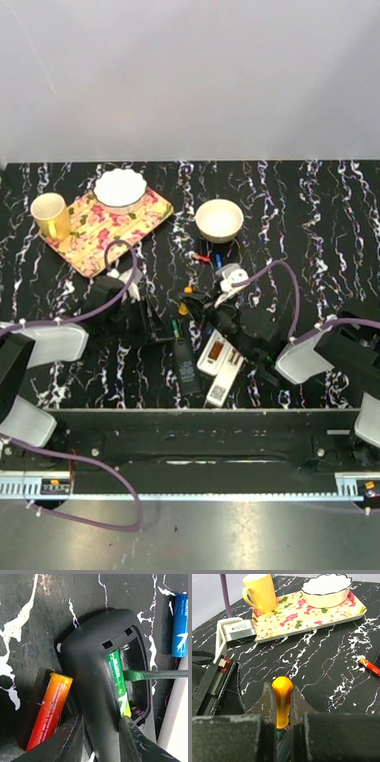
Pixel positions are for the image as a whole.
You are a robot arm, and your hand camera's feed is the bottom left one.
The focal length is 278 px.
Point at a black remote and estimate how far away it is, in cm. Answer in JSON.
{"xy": [101, 651], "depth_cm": 12.8}
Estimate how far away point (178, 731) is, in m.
0.207
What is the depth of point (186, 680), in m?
0.201
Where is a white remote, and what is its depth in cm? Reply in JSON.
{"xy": [176, 719], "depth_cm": 20.4}
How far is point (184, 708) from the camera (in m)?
0.203
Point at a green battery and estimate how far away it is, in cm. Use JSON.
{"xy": [116, 670], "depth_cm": 13.6}
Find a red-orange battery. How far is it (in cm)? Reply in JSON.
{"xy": [50, 704], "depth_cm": 13.1}
